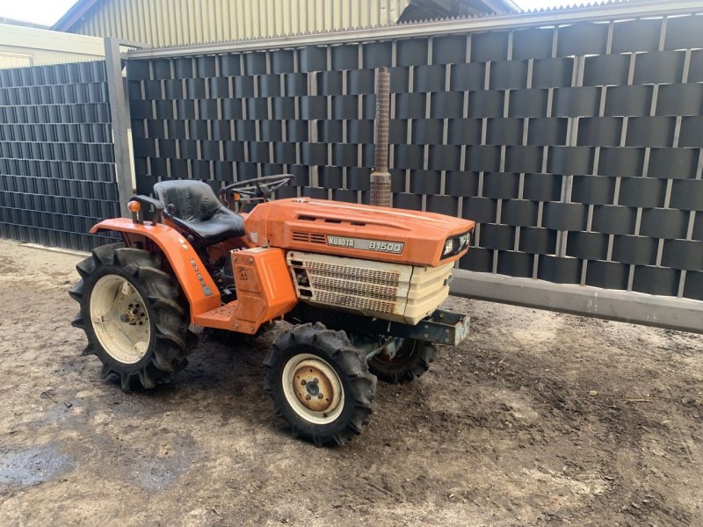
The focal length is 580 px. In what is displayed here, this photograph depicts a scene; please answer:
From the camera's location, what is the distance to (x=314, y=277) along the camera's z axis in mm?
3250

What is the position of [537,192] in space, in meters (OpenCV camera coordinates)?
(1.52, -0.58, 4.75)

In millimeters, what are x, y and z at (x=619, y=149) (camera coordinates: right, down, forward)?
(2034, -862, 4395)

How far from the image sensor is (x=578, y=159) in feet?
14.9

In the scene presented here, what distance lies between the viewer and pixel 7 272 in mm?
6887

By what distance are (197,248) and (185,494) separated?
1768 mm

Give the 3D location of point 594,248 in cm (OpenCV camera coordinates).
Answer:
(195, -12, 465)

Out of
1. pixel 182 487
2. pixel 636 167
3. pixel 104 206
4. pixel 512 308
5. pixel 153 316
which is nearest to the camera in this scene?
pixel 182 487

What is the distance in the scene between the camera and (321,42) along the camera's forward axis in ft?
17.6

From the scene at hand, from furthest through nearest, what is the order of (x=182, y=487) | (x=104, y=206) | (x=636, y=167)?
(x=104, y=206) → (x=636, y=167) → (x=182, y=487)

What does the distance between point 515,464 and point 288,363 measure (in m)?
1.29

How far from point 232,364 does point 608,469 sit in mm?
2537

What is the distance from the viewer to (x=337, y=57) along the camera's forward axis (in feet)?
17.6

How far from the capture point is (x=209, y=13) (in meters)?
11.5

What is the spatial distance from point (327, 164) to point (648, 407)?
3432mm

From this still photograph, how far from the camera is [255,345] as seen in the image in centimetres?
458

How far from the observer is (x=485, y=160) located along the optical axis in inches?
193

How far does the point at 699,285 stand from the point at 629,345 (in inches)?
27.0

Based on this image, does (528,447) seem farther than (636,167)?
No

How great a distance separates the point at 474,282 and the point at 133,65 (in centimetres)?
460

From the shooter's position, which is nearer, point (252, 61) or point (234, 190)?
point (234, 190)

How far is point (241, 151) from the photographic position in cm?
611

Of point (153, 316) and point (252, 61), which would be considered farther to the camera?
point (252, 61)
